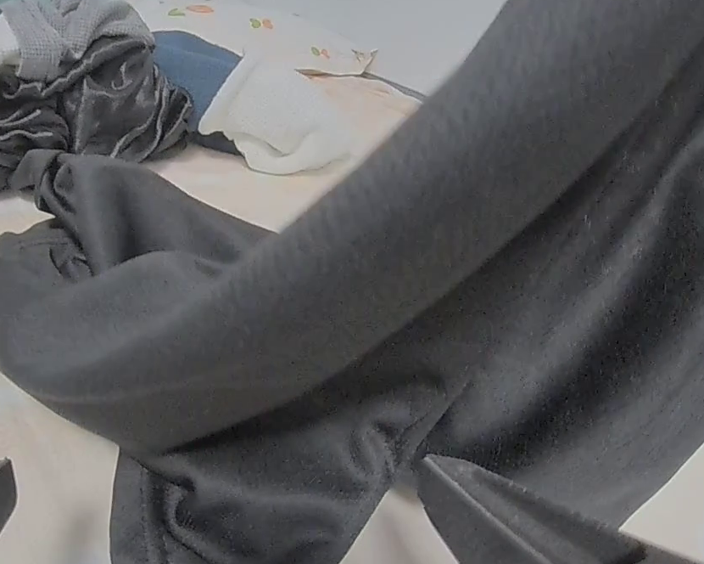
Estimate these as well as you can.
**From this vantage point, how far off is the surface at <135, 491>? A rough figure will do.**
0.12 metres

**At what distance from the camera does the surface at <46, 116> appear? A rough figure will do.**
0.22 metres

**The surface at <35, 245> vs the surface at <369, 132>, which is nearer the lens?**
the surface at <35, 245>

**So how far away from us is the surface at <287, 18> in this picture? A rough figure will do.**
0.74 metres

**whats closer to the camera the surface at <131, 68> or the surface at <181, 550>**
the surface at <181, 550>

